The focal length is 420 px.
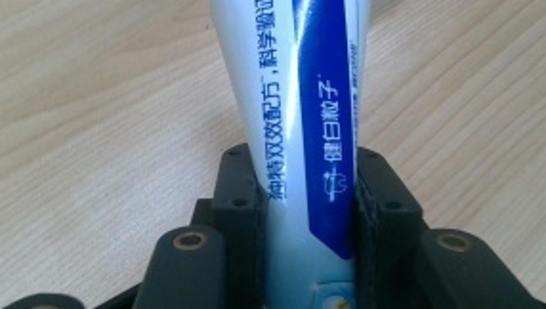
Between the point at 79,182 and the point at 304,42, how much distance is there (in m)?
0.154

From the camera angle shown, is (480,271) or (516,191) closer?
(480,271)

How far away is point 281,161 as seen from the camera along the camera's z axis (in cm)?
8.1

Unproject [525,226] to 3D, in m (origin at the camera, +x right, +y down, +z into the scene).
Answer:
(0.131, 0.037, 0.212)

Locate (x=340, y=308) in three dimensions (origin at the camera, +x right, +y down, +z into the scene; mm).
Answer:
(14, 32, 83)

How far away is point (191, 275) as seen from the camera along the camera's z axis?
6.5 centimetres

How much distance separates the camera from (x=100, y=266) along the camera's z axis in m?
0.183

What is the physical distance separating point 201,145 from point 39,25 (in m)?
0.102

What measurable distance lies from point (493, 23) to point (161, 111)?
0.639 feet

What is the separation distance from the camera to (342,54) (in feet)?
0.255

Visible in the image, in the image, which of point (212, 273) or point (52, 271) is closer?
point (212, 273)

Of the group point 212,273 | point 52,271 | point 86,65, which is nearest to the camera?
point 212,273

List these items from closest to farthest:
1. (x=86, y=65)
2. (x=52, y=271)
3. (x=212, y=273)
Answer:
1. (x=212, y=273)
2. (x=52, y=271)
3. (x=86, y=65)

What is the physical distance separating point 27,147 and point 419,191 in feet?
0.627

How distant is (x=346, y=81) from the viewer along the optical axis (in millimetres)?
79

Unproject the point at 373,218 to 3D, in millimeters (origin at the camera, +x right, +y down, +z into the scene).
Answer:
(20, 13, 80)

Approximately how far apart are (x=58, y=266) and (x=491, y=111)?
0.233 m

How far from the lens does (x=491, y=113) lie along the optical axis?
0.748 feet

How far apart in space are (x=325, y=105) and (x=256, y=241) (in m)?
0.029

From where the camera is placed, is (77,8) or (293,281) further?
(77,8)

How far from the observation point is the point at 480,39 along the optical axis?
24.1cm

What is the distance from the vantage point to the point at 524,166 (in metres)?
0.221

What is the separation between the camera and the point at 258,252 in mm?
82
